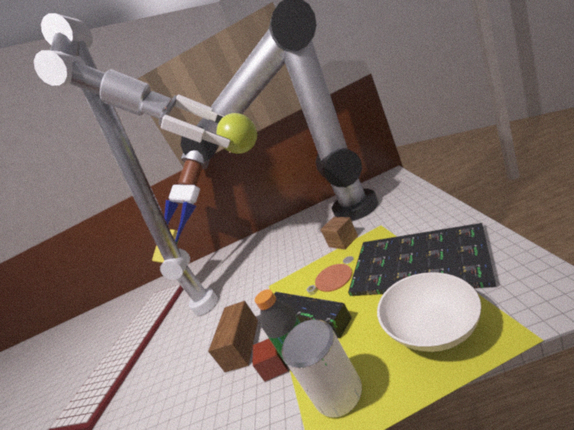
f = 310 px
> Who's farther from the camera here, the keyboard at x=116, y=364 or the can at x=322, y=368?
The keyboard is the more distant one.
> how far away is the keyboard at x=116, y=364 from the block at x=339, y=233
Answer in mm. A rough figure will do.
I'd say 623 millimeters.
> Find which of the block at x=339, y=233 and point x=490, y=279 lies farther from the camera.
I think the block at x=339, y=233.
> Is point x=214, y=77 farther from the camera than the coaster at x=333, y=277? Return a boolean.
True
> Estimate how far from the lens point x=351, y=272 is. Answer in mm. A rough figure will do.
652 millimeters, roughly.
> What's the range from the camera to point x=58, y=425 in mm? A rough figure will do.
634 millimeters or so.
